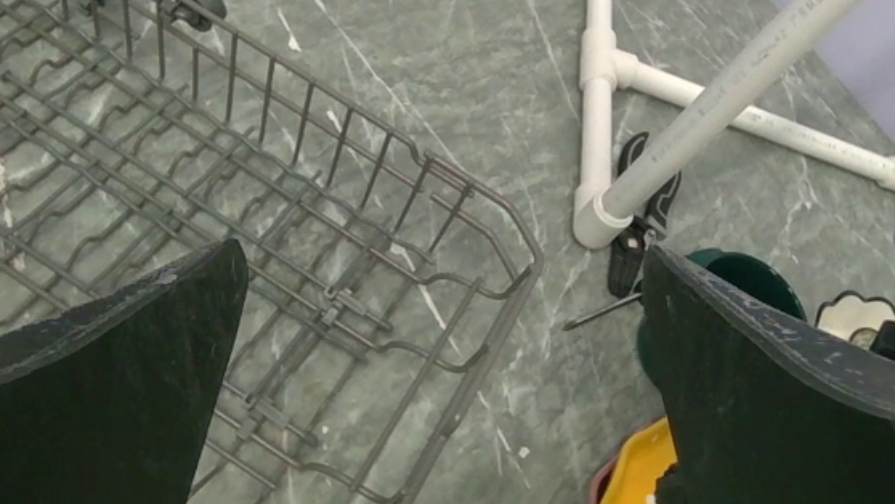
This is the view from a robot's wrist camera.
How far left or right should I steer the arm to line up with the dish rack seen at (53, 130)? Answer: Approximately 26.8 cm left.
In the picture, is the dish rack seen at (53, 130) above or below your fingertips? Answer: In the picture, the dish rack seen at (53, 130) is above the fingertips.
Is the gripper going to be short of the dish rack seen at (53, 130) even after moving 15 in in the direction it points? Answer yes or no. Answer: no
